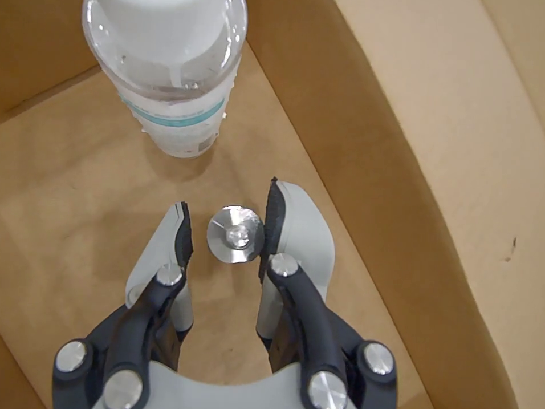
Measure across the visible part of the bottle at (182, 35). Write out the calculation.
Real size ≈ 3.9 cm
Edges: (85, 35), (245, 35)
Apparent size = 245 - 85 = 160 px
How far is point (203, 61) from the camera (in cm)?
6.4
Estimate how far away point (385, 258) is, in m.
0.148
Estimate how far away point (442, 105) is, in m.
0.116
